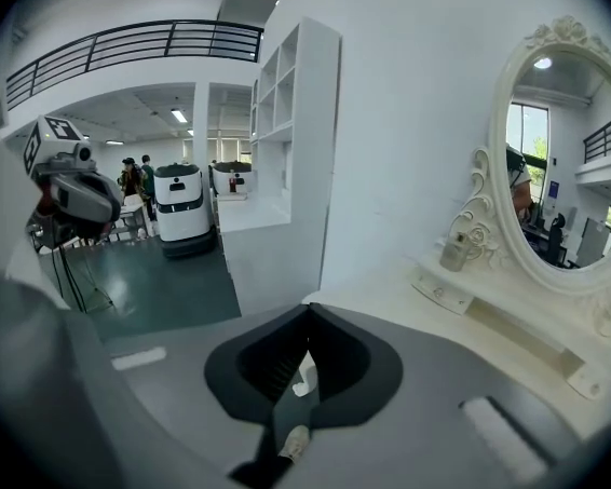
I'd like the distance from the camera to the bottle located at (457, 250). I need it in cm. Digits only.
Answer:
33.7
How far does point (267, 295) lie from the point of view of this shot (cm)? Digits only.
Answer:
107.9
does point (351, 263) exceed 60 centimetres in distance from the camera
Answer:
Yes.
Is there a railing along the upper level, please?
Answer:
Yes, there is.
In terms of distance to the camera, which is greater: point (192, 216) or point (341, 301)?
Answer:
point (192, 216)
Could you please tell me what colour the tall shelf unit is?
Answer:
The tall shelf unit is white.
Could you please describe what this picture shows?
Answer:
A gripper is held near a pale dressing table with an ornate mirror, while a shelf unit, white-and-black machines and a few people can be seen in the large room beyond.
